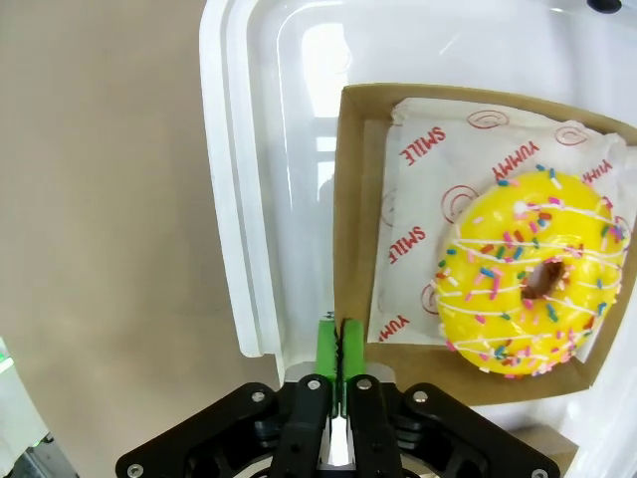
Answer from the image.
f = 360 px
What's nearer the camera in this picture, the spot at pixel <77, 424> or the spot at pixel <97, 47>? -> spot at pixel <97, 47>
Find the depth of the spot at pixel <416, 151>. I need it in centimetres. Number only. -> 14.4
Between the spot at pixel <46, 370> and the spot at pixel <217, 239>, what's closest to the camera? -> spot at pixel <217, 239>
